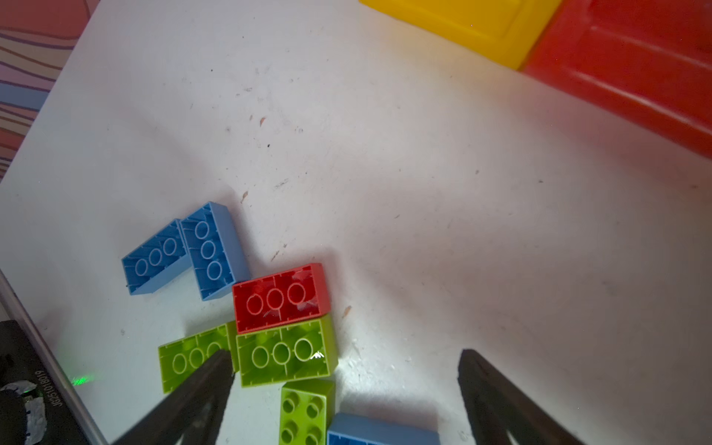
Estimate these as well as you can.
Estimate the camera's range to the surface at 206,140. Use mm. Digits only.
233
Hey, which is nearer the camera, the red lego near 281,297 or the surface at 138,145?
red lego near 281,297
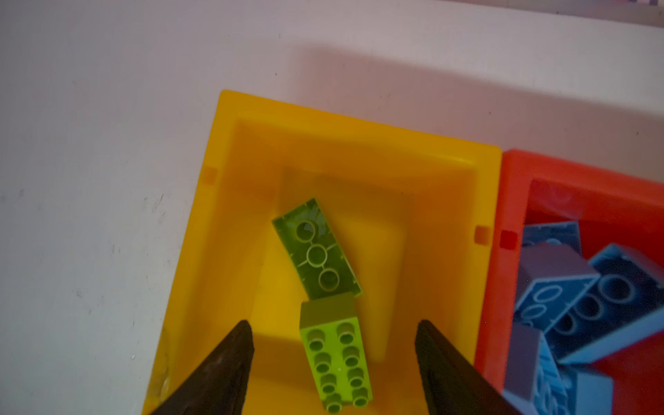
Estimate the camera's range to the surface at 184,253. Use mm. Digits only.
93
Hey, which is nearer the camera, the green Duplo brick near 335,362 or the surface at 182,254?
surface at 182,254
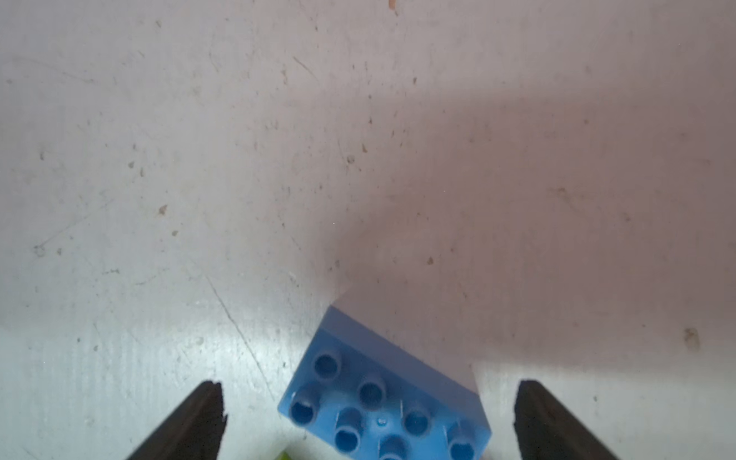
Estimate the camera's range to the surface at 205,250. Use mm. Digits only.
144
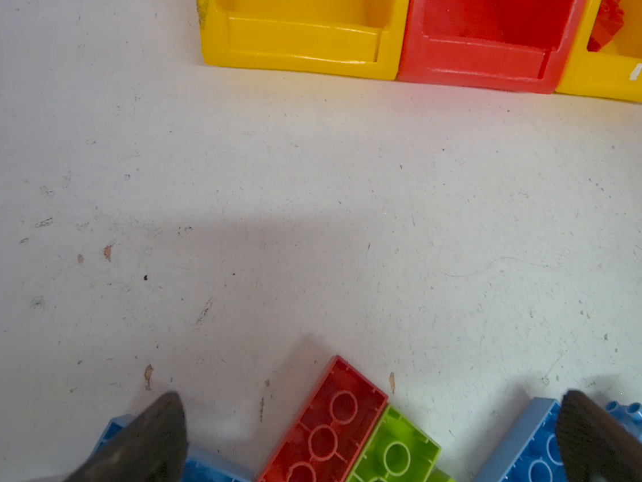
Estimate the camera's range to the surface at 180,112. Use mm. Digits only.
246
